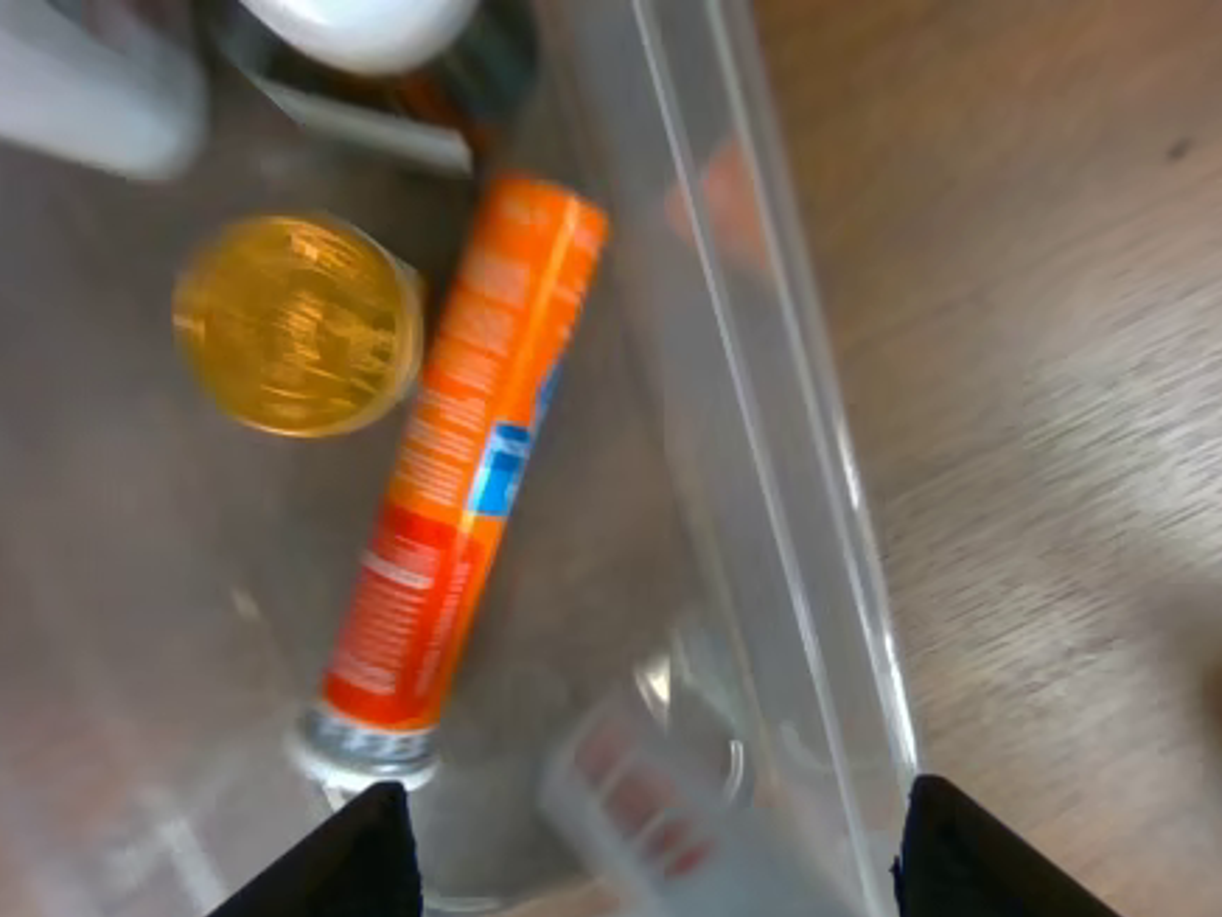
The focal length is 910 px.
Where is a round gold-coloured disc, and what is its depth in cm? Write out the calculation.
Position in the image: (295, 326)
Endpoints: (175, 325), (424, 325)
Apparent size = 424 - 175 = 249 px
Actual size ~ 4.2 cm
Depth = focal length * actual size / apparent size = 910 * 4.2 / 249 = 15.3 cm
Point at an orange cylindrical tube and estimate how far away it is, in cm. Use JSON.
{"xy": [461, 461], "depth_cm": 19.5}
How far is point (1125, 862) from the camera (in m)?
0.29
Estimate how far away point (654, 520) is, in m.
0.24
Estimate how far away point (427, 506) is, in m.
0.20
